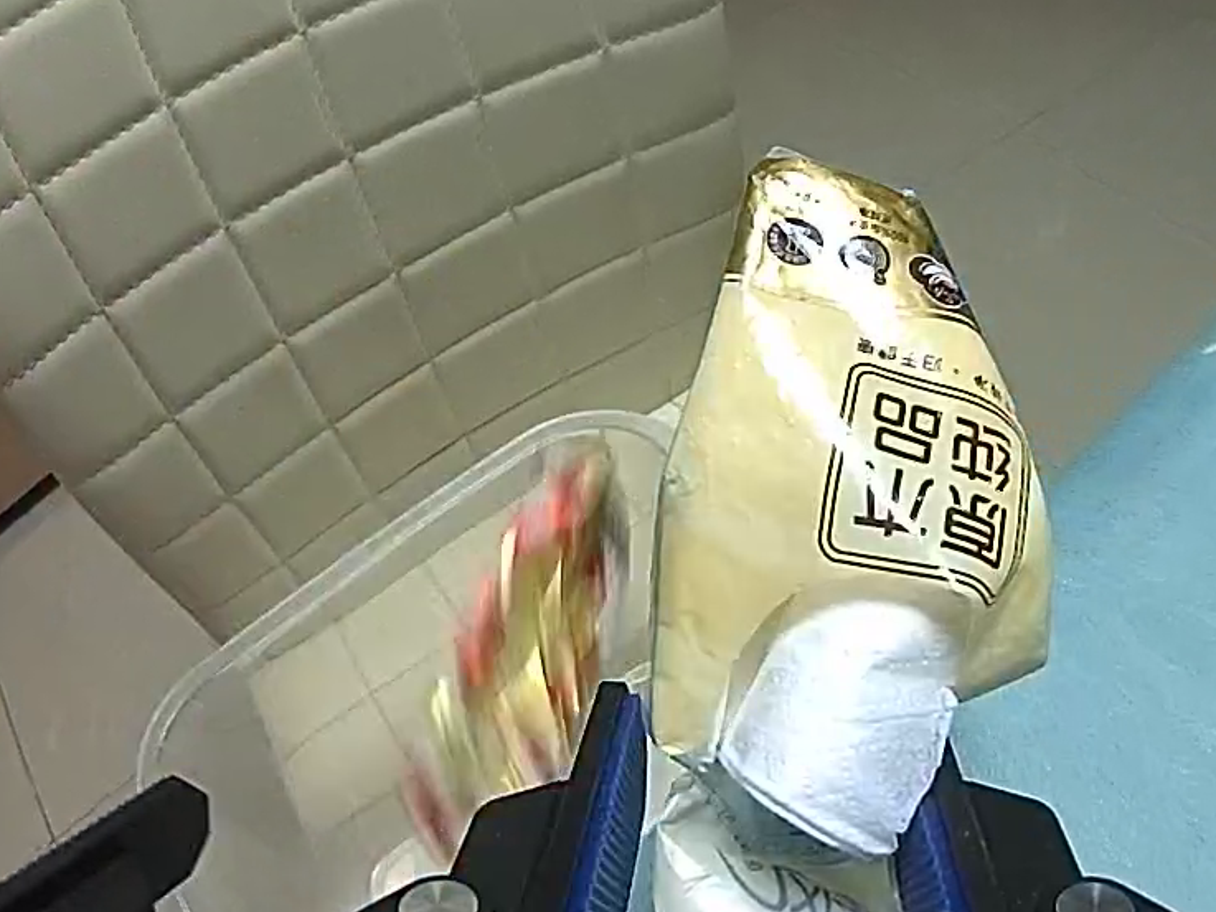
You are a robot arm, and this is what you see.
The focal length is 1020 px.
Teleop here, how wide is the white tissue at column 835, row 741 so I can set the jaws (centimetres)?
2.1 centimetres
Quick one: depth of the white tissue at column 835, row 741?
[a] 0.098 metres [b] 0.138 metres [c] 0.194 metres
[a]
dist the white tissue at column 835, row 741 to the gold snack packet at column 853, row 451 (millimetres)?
29 millimetres
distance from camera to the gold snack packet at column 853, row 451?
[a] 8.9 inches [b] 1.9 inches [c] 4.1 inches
[c]
